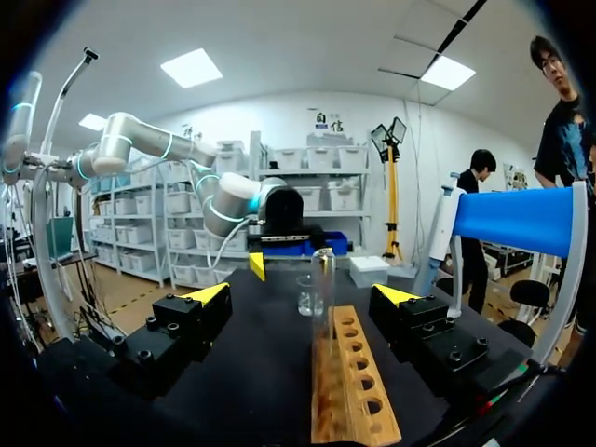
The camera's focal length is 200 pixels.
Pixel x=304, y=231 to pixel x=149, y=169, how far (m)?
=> 2.67m.
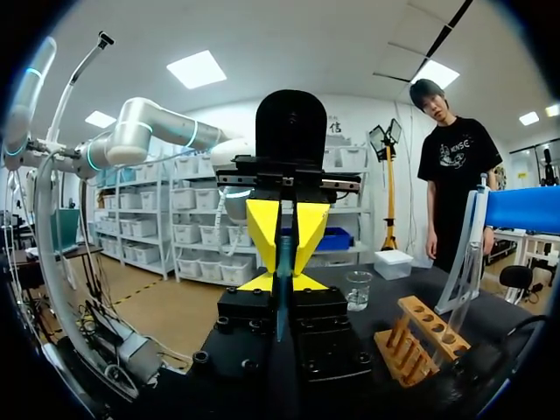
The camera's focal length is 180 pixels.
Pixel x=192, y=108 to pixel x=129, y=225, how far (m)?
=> 2.17m.
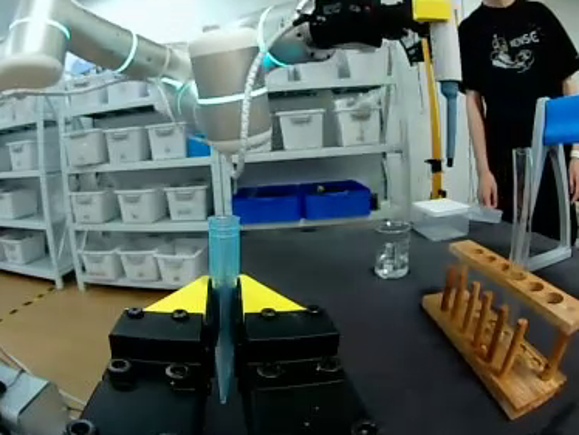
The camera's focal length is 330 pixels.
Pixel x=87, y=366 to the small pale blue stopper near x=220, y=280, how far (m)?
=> 1.64m.
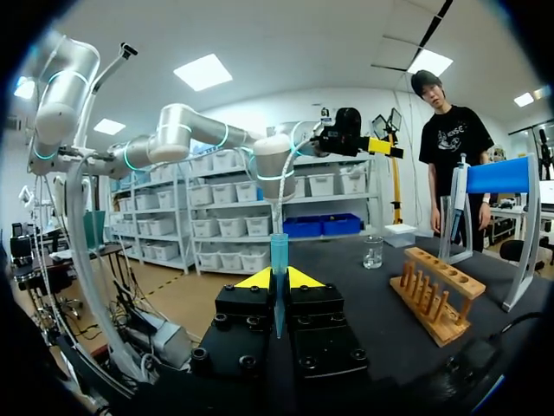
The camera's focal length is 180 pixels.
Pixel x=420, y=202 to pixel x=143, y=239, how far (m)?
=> 4.75m.
